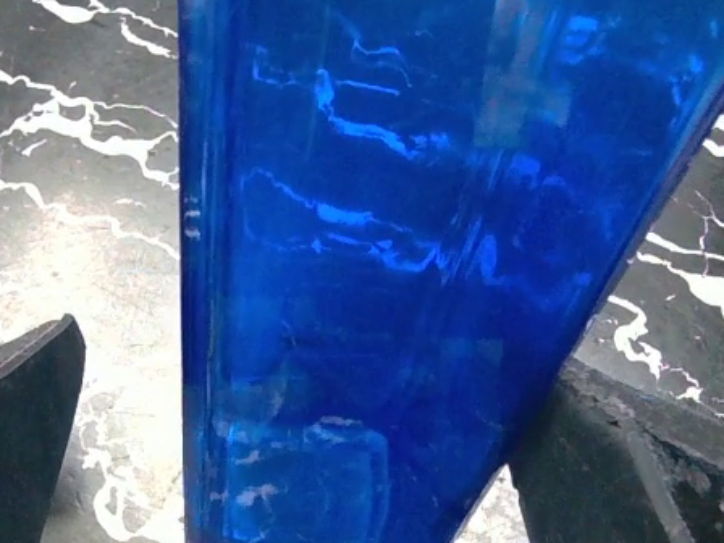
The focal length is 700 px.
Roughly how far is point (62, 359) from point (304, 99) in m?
0.091

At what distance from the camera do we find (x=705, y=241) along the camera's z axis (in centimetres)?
31.4

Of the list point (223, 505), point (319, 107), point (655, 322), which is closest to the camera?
point (319, 107)

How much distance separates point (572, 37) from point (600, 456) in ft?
0.198

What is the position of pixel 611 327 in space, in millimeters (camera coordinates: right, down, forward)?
(101, 23, 298)

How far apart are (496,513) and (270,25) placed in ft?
0.792

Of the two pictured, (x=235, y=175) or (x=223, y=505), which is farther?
(x=223, y=505)

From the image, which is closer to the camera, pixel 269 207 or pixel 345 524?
pixel 269 207

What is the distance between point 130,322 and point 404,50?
0.233 m

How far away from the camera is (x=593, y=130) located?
0.078m

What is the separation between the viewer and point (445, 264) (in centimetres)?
9.0

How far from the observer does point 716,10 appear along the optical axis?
6.9 centimetres

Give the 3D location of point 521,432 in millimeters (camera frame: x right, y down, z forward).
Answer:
(25, 26, 116)

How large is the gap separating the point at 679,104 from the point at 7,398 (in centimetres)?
10.5

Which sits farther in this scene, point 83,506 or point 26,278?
point 26,278

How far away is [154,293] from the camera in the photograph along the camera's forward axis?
28.1 cm

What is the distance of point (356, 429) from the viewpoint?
110 mm

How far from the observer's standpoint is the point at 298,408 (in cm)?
10.6

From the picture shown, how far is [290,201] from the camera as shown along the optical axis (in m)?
0.082

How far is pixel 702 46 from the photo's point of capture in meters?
0.072

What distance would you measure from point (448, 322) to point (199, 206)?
0.121ft

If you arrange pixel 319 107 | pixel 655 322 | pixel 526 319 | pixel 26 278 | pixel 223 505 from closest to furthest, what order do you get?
pixel 319 107
pixel 526 319
pixel 223 505
pixel 26 278
pixel 655 322

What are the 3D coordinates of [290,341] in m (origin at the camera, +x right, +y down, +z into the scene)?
(-0.010, 0.010, 0.097)
